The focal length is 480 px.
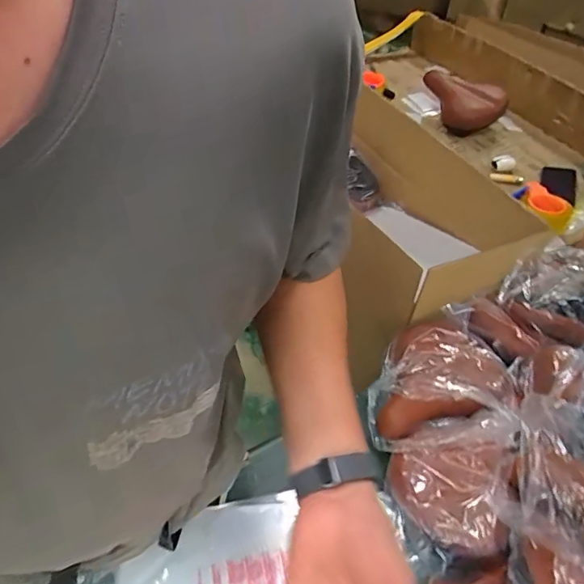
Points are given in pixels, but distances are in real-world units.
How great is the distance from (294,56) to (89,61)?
0.092 m

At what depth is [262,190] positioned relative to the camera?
0.250 m

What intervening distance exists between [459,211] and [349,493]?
0.867 meters

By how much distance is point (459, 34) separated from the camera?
5.044 feet

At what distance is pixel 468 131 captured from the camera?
1.313 m

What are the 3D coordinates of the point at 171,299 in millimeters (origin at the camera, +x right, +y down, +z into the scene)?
(-63, 4, 251)

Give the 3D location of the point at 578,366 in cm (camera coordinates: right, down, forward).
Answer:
(41.2, 10.8, 69.7)

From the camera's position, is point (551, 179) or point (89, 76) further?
point (551, 179)

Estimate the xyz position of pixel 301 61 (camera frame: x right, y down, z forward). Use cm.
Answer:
(0.4, -10.5, 22.0)

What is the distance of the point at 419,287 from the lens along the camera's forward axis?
2.694 ft

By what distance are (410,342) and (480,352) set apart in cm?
11.2

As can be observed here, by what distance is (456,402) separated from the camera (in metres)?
0.735

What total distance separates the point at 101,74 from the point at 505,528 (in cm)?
69.4

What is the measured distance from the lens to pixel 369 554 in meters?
0.345

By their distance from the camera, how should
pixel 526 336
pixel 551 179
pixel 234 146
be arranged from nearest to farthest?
pixel 234 146
pixel 526 336
pixel 551 179

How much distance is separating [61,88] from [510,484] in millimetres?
712

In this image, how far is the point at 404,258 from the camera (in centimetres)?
84.0

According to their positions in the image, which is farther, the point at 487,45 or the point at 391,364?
the point at 487,45

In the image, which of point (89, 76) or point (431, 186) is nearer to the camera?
point (89, 76)

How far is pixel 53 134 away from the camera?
168mm

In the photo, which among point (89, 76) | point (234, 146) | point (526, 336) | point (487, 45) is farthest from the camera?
point (487, 45)

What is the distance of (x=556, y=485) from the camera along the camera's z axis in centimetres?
52.2

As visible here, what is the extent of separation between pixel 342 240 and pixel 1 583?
1.866ft
